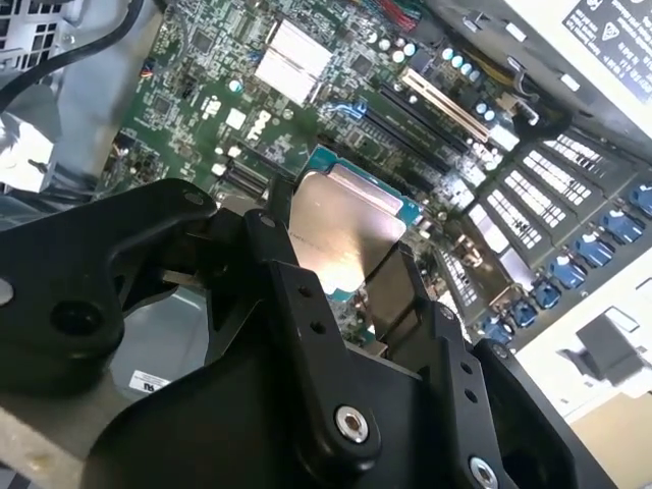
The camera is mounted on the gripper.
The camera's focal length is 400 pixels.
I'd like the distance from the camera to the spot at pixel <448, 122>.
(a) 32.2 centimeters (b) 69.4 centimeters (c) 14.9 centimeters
a
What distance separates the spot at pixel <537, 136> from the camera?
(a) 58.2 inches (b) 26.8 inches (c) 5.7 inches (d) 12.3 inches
d
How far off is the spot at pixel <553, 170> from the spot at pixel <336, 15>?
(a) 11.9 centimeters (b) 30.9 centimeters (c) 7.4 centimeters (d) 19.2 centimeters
d
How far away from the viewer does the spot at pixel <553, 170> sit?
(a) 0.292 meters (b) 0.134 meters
a
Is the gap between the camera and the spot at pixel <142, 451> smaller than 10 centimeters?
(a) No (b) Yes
b
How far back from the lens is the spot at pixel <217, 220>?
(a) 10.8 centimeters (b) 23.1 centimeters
a
